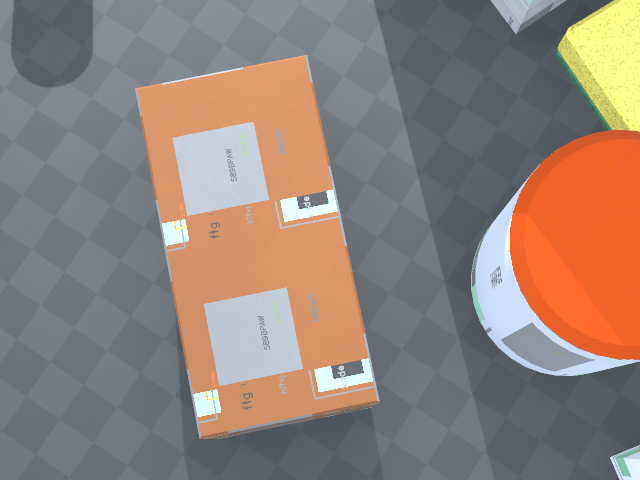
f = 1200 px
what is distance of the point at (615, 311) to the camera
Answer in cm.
37.2 centimeters.

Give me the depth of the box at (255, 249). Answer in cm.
40.7 centimeters.

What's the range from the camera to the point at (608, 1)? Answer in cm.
50.4 centimeters.

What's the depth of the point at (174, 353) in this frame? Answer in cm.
48.1 centimeters.

